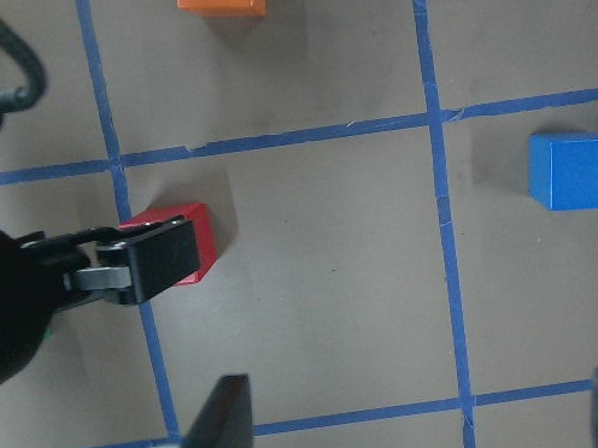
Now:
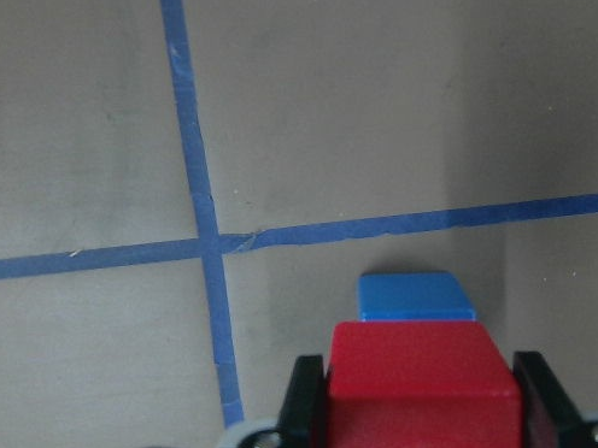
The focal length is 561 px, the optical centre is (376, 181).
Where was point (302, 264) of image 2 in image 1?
[492, 128]
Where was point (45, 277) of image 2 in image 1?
[330, 141]
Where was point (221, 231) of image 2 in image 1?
[441, 108]
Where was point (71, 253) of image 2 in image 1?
[348, 124]
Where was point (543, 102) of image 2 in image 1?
out of view
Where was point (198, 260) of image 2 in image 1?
[426, 127]
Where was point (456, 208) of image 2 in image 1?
[594, 88]
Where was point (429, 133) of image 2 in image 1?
[576, 37]
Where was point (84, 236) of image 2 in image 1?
[356, 113]
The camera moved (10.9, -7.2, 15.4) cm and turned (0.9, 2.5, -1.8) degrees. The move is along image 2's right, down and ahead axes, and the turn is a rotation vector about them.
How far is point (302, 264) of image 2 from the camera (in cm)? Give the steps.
Match in image 1: (492, 128)
Lens distortion: small
Without the rotation = (492, 128) rotated by (-0.9, -2.5, 1.8) degrees = (468, 141)
Shift in x = 468 − 302 = 166 px
Pixels from centre = 468 − 376 = 92 px
Depth = (focal length × move right − pixels from centre × move ahead) / shift = (561 × 10.9 − 92 × 15.4) / 166 = (6114.9 − 1416.8) / 166 = 4698.1 / 166 = 28.3 cm
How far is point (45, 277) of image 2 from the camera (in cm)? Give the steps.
Match in image 1: (330, 141)
Lens distortion: small
Without the rotation = (330, 141) rotated by (-0.9, -2.5, 1.8) degrees = (306, 148)
Shift in x = 306 − 45 = 261 px
Pixels from centre = 306 − 376 = -70 px
Depth = (focal length × move right − pixels from centre × move ahead) / shift = (561 × 10.9 − (-70) × 15.4) / 261 = (6114.9 − (-1078)) / 261 = 7192.9 / 261 = 27.6 cm
